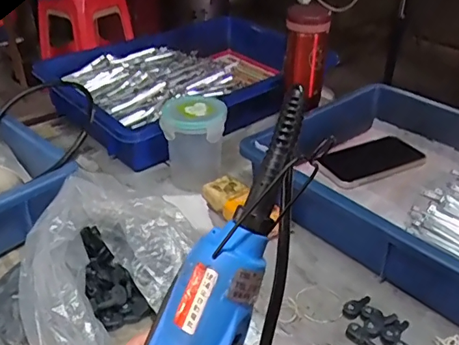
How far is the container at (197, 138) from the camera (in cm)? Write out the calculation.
Edge pixels: (192, 96), (192, 191)
Physical span: about 12.4 cm
Span in pixels = 191 - 96 = 95 px
Focal length: about 480 px
Distance = focal length * physical span / span in pixels = 480 * 12.4 / 95 = 62.7 cm
